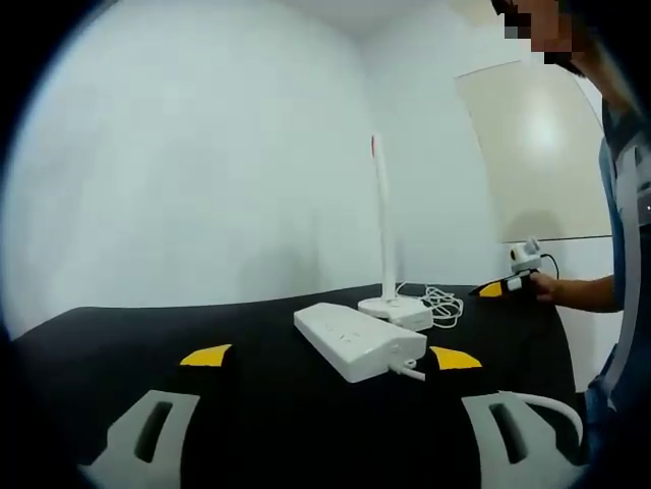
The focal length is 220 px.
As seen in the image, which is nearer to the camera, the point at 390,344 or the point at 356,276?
the point at 390,344

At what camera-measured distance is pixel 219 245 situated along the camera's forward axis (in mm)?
533

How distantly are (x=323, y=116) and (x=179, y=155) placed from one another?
1.973ft

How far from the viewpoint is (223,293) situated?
53.1 centimetres

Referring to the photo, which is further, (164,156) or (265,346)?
(164,156)

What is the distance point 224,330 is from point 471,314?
0.437 m

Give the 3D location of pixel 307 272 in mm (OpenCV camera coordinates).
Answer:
(-81, 69, 708)

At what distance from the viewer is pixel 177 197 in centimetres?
45.7

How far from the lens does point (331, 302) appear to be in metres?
0.563

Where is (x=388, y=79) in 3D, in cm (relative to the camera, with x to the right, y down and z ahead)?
(30.8, -94.6, 88.1)

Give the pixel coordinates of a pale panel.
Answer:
[539, 152]

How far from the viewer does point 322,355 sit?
0.215m

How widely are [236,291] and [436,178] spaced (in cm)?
82.0

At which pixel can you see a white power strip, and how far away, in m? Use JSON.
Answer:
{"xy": [356, 346], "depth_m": 0.185}

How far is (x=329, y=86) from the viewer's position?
81.9 centimetres

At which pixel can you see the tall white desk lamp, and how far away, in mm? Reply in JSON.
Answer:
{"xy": [385, 229], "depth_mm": 479}

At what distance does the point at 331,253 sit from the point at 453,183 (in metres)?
0.541

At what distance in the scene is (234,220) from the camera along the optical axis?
563 mm

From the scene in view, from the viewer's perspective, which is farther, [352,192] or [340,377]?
[352,192]

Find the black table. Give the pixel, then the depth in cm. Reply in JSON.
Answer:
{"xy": [253, 408], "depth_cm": 12.3}

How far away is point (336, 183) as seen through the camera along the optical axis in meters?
0.806
